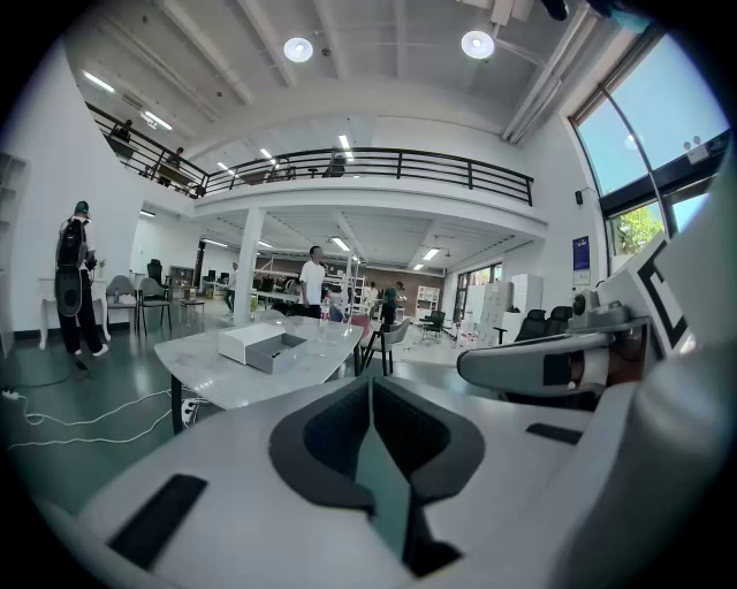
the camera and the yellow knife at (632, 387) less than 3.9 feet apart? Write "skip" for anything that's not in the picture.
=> skip
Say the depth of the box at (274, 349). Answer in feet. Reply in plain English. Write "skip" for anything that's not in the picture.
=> The box at (274, 349) lies at roughly 2.2 feet from the camera.
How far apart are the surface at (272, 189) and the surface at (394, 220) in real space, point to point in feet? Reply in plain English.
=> The distance of the surface at (272, 189) from the surface at (394, 220) is about 8.3 feet.
